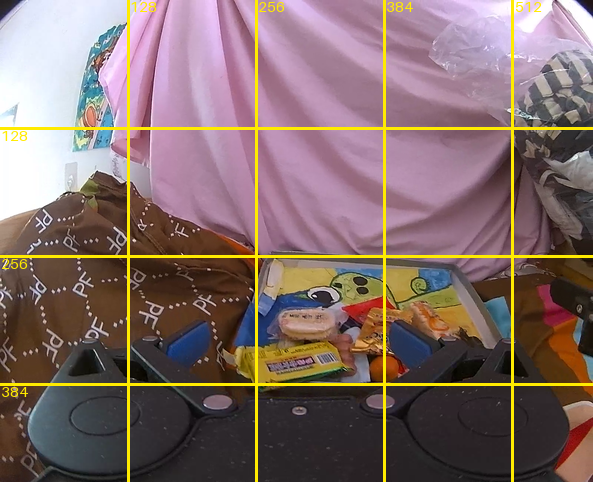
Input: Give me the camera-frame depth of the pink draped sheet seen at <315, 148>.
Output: approximately 45 centimetres
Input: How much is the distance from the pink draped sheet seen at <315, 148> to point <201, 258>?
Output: approximately 26 centimetres
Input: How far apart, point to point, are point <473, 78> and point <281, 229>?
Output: approximately 45 centimetres
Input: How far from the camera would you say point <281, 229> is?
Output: approximately 48 centimetres
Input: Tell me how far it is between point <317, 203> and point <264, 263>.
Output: approximately 13 centimetres
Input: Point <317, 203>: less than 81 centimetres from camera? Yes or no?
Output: yes
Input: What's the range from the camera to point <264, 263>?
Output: approximately 44 centimetres
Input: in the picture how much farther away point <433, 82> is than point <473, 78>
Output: approximately 8 centimetres
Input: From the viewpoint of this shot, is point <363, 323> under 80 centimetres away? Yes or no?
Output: yes
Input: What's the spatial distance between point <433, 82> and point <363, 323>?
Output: approximately 46 centimetres
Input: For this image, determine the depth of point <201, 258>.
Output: approximately 37 centimetres
